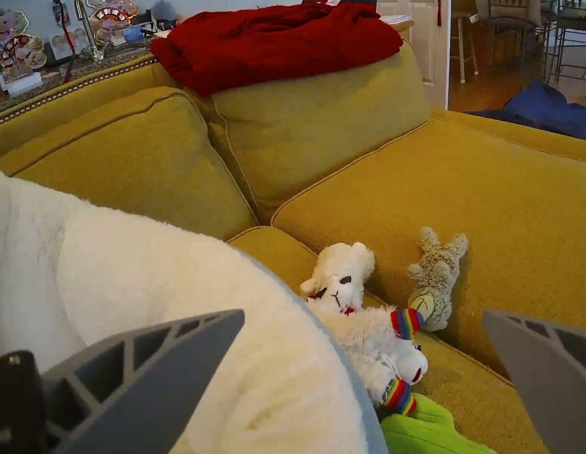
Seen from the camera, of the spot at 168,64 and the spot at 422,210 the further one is the spot at 168,64.
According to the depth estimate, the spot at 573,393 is 0.063 metres from the camera.
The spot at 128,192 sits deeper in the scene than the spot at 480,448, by 0.311 metres.
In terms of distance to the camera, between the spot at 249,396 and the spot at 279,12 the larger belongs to the spot at 279,12.
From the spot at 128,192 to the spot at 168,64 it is 0.334 metres.
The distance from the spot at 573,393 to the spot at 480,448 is 0.281 metres.
